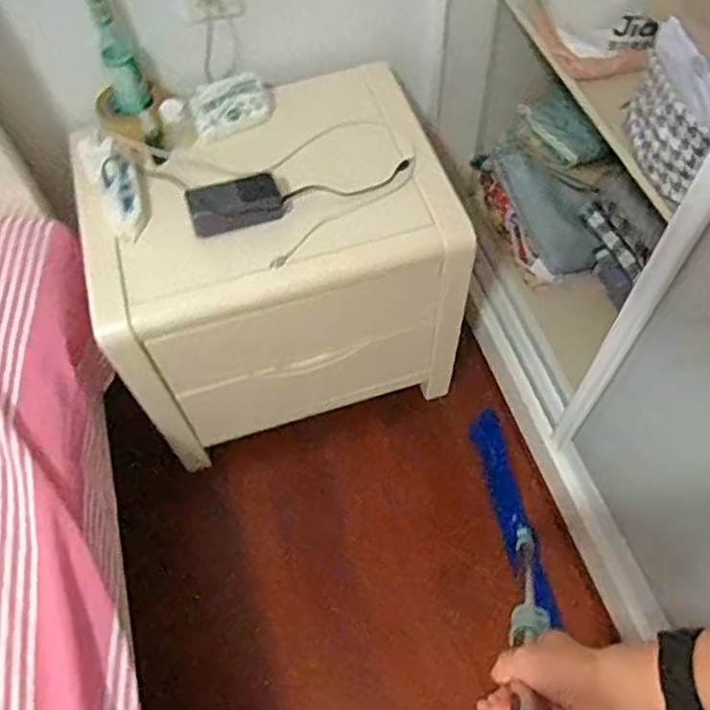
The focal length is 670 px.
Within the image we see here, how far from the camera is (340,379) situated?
1.401m

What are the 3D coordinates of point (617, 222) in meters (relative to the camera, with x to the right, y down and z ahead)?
(0.516, -0.261, 1.308)

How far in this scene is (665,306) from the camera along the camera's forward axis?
738 mm

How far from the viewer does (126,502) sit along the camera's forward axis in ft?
3.995

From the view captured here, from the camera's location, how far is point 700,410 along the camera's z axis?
0.758 m

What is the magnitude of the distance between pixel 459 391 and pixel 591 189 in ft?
1.662

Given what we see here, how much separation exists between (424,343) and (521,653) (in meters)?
0.902

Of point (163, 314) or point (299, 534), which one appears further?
point (299, 534)

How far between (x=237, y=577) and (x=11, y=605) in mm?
548

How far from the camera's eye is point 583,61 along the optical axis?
3.469 ft

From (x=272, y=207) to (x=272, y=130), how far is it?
11.73 inches

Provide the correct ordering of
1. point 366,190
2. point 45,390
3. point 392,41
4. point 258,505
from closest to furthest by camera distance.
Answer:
point 45,390, point 366,190, point 258,505, point 392,41

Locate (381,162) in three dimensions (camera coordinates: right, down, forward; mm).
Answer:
(42, -309, 1070)

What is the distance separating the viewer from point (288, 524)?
4.329 ft

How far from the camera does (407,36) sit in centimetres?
143.0

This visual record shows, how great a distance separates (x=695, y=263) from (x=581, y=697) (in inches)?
17.17

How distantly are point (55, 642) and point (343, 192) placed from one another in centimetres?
72.6

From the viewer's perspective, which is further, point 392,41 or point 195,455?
point 392,41

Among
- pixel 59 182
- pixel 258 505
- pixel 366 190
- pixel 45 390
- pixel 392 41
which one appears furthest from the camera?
pixel 392 41

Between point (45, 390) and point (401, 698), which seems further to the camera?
point (401, 698)

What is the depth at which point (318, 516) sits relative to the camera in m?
1.340

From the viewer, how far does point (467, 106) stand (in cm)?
152.9

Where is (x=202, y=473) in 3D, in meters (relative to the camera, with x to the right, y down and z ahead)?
(-0.298, 0.232, 1.303)
